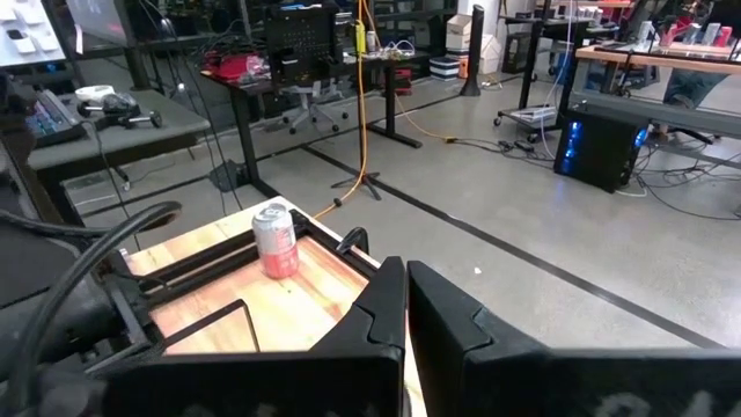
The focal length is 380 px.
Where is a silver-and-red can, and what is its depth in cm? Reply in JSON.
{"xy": [271, 221], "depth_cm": 60.1}
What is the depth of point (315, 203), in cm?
257.9
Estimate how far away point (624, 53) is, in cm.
250.3
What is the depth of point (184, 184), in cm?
281.6
